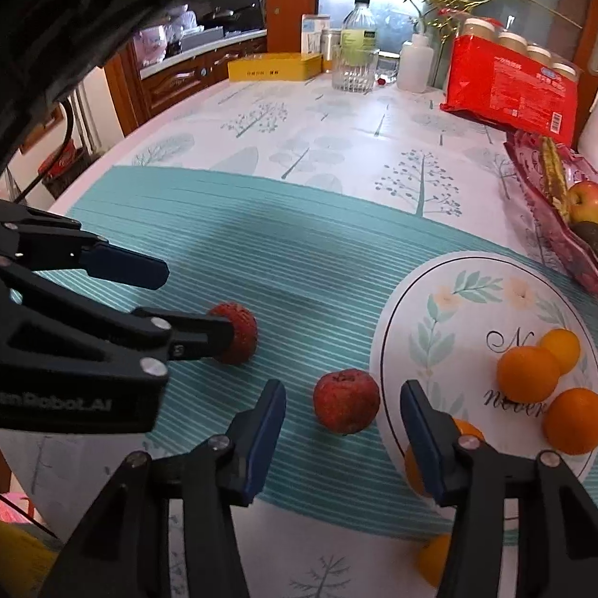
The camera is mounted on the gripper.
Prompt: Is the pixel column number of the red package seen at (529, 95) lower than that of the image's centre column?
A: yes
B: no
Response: B

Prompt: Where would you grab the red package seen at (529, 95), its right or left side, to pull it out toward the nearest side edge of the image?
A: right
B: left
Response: A

